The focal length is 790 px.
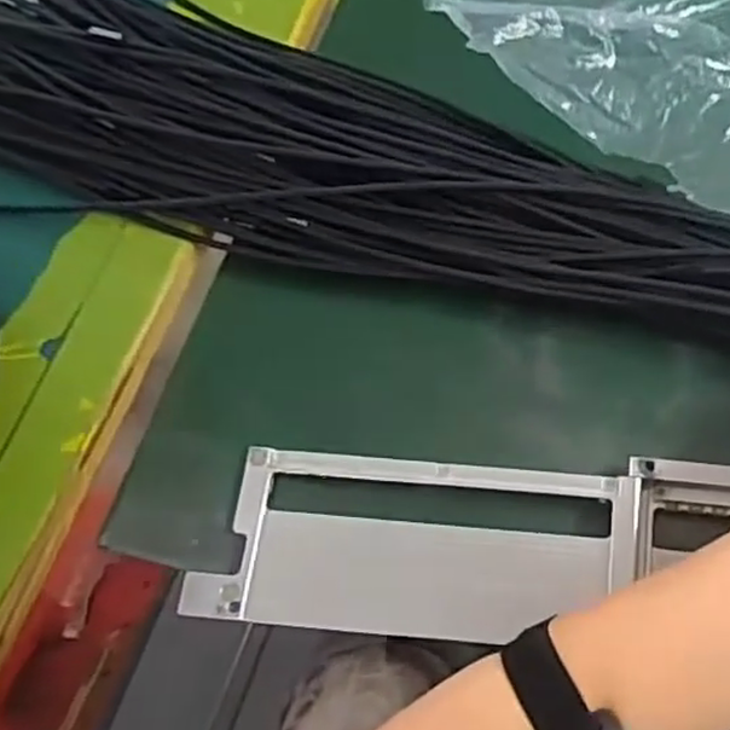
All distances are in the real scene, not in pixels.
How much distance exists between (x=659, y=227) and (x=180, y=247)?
26.2 cm

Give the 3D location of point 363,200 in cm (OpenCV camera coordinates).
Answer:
(0.4, -9.1, 46.6)

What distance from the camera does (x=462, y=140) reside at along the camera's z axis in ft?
1.572

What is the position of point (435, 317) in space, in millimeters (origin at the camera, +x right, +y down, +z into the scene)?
(43, -25, 449)

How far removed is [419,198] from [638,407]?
171 mm

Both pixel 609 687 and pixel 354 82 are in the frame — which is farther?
pixel 354 82

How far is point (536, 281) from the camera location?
0.437m

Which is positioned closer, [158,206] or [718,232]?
[718,232]

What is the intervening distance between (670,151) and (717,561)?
283 mm

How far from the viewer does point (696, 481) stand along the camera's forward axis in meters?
0.376

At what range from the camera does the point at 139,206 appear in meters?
0.484

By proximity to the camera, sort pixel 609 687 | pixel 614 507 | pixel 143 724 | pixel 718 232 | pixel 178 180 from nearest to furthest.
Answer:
pixel 609 687
pixel 614 507
pixel 718 232
pixel 178 180
pixel 143 724

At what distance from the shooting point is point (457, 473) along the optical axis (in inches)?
15.89

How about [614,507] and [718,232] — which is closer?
[614,507]

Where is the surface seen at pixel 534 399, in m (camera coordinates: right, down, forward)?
(0.096, 0.020, 0.430)

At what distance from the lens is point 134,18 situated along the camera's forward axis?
523 millimetres

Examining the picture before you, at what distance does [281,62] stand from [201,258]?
0.132 m

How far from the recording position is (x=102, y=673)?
74.0 cm

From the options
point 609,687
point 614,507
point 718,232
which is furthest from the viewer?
point 718,232

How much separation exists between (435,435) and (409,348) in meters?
0.051

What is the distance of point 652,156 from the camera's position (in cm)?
47.1

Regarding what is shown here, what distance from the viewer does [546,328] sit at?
0.435 meters

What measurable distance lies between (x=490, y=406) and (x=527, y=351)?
3.7 cm
